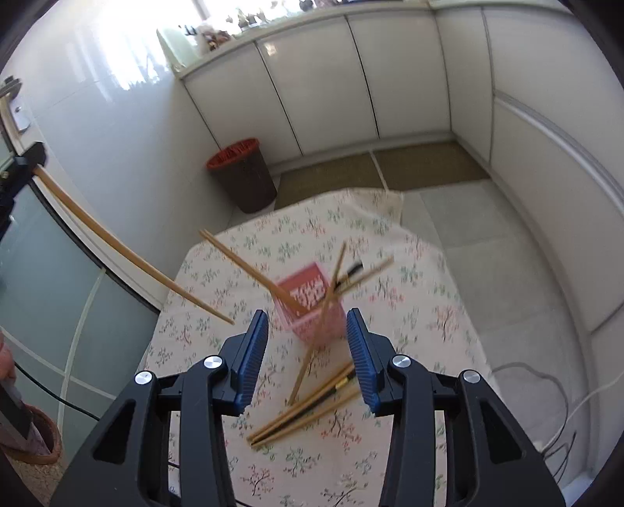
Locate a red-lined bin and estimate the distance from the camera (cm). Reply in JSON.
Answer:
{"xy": [242, 176], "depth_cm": 93.3}

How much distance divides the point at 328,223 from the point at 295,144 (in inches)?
30.70

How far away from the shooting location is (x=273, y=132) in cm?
104.2

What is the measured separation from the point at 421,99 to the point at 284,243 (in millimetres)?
969

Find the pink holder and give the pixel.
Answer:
(312,308)

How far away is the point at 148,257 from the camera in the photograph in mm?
630

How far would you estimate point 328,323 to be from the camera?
0.30 m

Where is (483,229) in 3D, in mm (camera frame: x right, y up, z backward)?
(587, 96, -642)

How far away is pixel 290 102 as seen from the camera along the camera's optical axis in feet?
3.01

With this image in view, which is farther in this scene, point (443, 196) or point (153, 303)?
point (443, 196)

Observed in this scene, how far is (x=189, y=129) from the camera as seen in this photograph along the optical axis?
0.87m

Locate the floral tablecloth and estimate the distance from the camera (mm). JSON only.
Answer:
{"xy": [410, 312], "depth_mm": 327}

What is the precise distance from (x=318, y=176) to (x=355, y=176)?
18.4 centimetres

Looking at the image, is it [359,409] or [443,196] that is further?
[443,196]

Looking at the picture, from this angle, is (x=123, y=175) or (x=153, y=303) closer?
(x=153, y=303)

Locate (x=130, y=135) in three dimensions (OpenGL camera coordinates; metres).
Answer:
(-0.585, 0.407, -0.556)

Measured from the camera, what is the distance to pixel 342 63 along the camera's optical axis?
2.486 feet

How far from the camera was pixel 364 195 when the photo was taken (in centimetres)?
54.9

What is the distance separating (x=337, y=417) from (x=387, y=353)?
0.25 meters

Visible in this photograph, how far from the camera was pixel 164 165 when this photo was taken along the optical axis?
0.73 m
